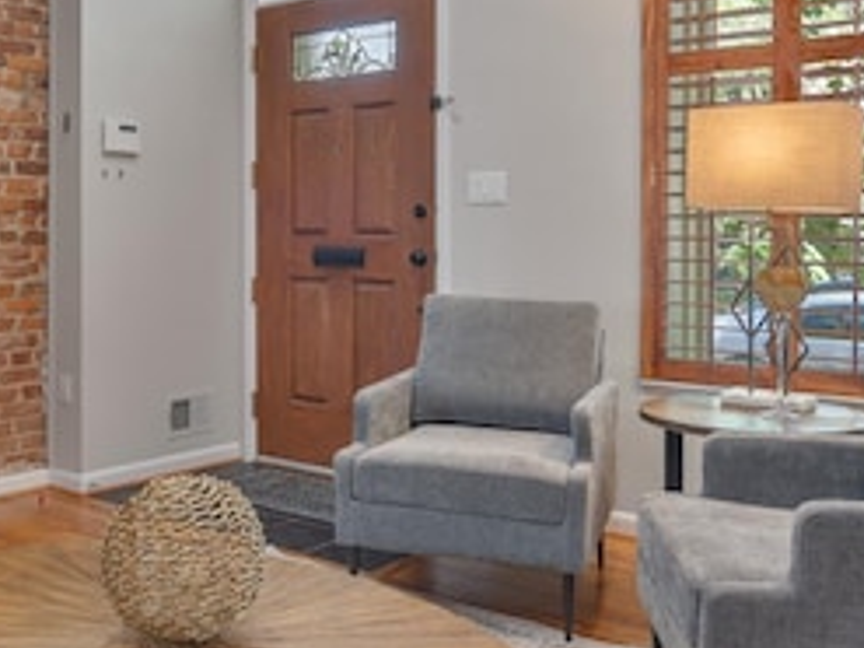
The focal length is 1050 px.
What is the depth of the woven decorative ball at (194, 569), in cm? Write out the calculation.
Edge pixels: (186, 471), (185, 645)
Real span ≈ 25.1 cm
Apparent span = sqrt((186 - 185)^2 + (645 - 471)^2) = 174 px
Depth = focal length * real span / apparent span = 1050 * 25.1 / 174 = 151.5 cm
